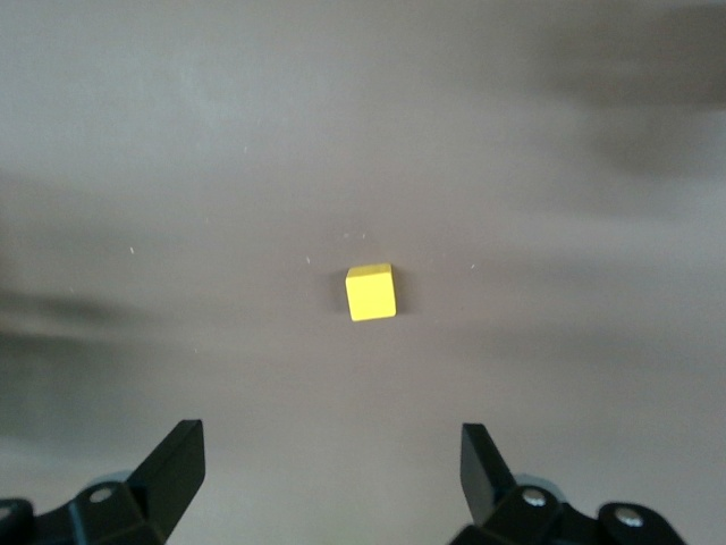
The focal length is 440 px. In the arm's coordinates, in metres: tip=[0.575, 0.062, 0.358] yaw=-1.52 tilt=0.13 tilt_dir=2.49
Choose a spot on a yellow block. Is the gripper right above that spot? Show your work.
Yellow block: at (369, 284)
Where the gripper would land: (379, 258)
Offset right in the image ~ -0.009 m
Offset up in the image ~ -0.020 m
Image right, in the arm's axes = (cos(yaw), sin(yaw)) = (cos(-1.52), sin(-1.52)) = (0.051, -0.999)
Image up, in the arm's axes = (-sin(yaw), cos(yaw)) = (0.999, 0.051)
Move = offset right * image right + offset up * image up = -0.009 * (0.051, -0.999) + (-0.020) * (0.999, 0.051) = (-0.020, 0.008) m
New position = tip + move = (0.575, 0.062) + (-0.020, 0.008) = (0.555, 0.070) m
Length of the move = sqrt((-0.020)**2 + 0.008**2) = 0.022 m
Lined up (within 0.02 m)? 0.022 >= 0.02, so no
